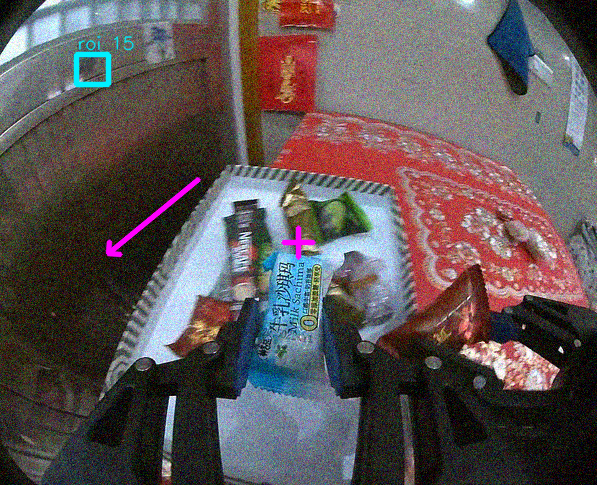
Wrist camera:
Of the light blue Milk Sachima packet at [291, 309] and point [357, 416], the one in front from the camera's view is the light blue Milk Sachima packet at [291, 309].
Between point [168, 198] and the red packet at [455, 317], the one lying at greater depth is point [168, 198].
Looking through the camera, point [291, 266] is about 4.8 inches away.
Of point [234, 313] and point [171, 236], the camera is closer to point [234, 313].
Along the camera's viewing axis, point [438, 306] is 4.2 inches out.
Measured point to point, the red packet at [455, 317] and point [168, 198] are 19.5 inches apart.
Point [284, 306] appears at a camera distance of 4.3 inches.
